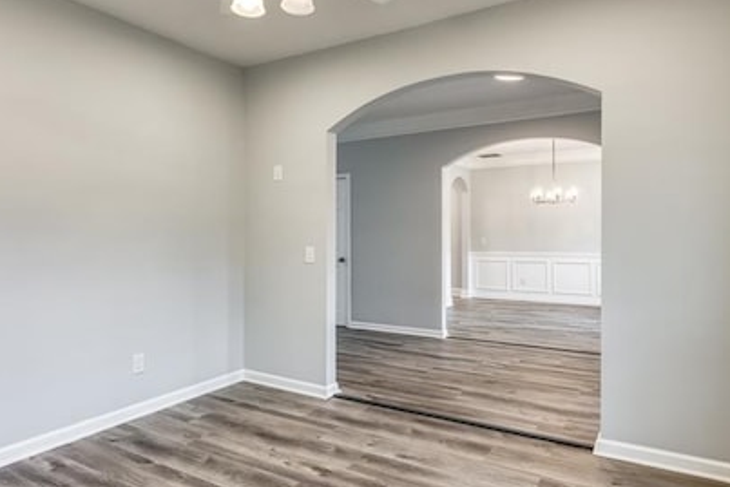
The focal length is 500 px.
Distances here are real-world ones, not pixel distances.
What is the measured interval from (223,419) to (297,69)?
2.60 m

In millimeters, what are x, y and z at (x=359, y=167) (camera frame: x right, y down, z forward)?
(-78, -1022, 6544)

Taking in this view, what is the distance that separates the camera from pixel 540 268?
30.1 ft

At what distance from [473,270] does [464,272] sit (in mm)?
182

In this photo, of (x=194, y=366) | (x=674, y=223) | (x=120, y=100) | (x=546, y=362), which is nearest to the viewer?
(x=674, y=223)

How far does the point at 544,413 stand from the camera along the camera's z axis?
3.44m

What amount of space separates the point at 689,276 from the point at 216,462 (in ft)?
8.68

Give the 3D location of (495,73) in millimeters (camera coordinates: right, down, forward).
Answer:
(816, -1073, 3065)

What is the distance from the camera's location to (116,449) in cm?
287

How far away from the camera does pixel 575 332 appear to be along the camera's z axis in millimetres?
6328

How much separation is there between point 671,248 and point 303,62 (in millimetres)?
2790

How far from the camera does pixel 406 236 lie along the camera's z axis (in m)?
6.21

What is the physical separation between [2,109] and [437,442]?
3041 millimetres

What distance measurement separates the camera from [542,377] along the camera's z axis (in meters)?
4.32

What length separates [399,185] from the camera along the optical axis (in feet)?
20.5

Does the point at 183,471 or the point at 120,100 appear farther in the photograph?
the point at 120,100

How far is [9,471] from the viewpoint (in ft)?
8.52

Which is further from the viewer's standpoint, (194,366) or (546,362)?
(546,362)

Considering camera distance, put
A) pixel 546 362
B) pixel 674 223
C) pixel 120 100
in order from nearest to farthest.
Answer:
pixel 674 223 < pixel 120 100 < pixel 546 362

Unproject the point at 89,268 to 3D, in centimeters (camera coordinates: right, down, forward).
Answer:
(-170, 15, 305)

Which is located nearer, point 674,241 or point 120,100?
point 674,241

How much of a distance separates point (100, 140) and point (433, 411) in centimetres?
282

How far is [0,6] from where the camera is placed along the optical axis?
257 cm
